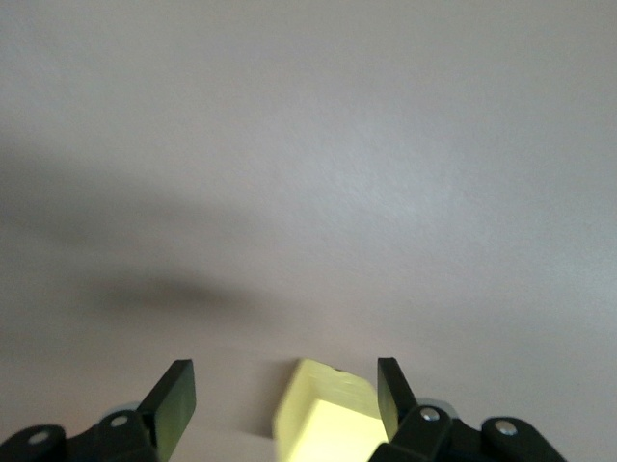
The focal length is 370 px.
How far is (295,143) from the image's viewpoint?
27.2cm

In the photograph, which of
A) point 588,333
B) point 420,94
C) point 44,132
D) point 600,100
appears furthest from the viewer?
point 588,333

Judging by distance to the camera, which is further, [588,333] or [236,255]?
[588,333]

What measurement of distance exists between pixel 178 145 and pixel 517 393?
0.353m

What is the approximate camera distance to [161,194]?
0.260m

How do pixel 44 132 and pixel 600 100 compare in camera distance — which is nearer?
pixel 44 132

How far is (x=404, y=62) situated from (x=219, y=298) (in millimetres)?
225

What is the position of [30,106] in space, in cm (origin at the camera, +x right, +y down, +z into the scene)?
(-18.2, -8.2, 23.9)

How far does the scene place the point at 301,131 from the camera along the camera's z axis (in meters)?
0.272

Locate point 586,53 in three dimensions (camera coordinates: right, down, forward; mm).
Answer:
(228, -149, 306)

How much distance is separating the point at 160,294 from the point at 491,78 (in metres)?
0.303

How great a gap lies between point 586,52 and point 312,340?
1.070 ft

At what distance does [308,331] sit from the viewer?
11.45 inches

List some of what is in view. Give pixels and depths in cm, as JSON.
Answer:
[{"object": "yellow block", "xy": [328, 419], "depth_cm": 23.8}]

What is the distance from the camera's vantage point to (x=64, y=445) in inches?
3.99

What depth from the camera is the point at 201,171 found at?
26.3 centimetres

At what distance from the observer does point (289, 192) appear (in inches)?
10.85

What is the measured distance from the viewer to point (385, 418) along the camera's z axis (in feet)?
0.451
